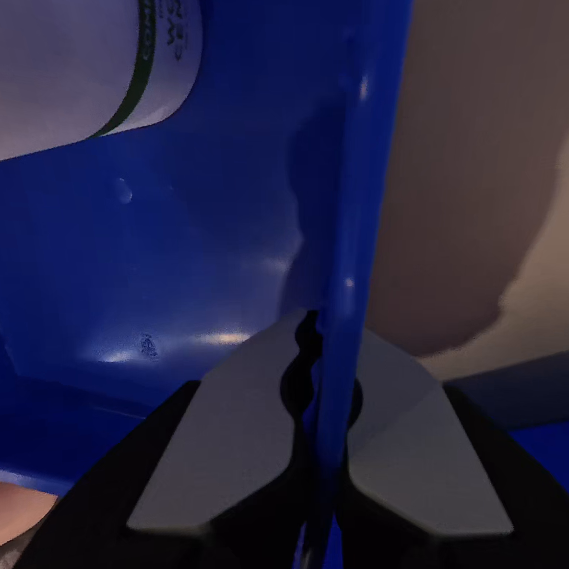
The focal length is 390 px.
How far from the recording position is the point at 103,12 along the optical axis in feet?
0.317

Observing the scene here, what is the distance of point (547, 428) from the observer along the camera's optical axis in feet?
0.594

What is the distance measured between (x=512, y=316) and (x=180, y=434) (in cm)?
16.3

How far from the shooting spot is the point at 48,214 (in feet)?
0.629

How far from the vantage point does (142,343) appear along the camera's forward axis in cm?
20.5

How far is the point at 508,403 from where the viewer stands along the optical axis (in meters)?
0.190

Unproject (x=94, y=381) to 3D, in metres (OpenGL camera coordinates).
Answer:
(-0.107, -0.059, -0.225)

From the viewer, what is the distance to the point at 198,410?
8.4cm

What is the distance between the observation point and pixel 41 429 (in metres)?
0.216

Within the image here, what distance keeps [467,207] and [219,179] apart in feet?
0.339

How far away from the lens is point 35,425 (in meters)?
0.219

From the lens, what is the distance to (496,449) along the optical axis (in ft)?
0.226

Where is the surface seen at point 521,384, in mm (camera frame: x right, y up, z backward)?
(124, -53, -184)

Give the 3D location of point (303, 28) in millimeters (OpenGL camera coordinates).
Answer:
(7, 76, -135)
